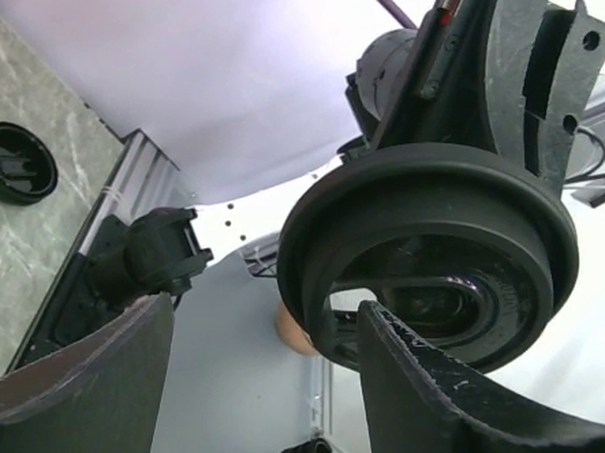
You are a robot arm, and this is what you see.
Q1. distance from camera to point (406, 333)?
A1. 4.6 in

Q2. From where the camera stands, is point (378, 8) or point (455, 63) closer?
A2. point (455, 63)

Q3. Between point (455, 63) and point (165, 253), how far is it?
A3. 15.2 in

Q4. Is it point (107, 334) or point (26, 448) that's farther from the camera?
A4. point (107, 334)

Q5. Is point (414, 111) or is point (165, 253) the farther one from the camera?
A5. point (165, 253)

